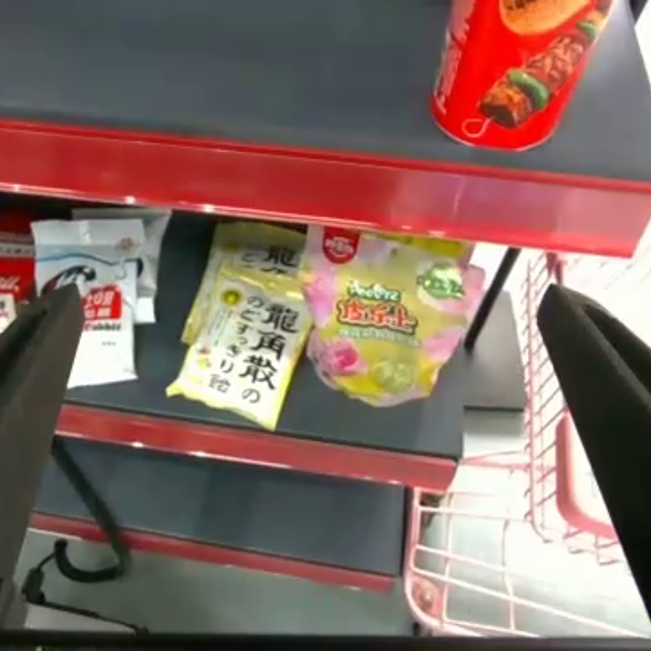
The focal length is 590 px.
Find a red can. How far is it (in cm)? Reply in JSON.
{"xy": [519, 42], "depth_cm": 24.6}
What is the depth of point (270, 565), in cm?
100.8
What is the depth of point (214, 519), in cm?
101.2
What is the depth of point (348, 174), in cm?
30.7
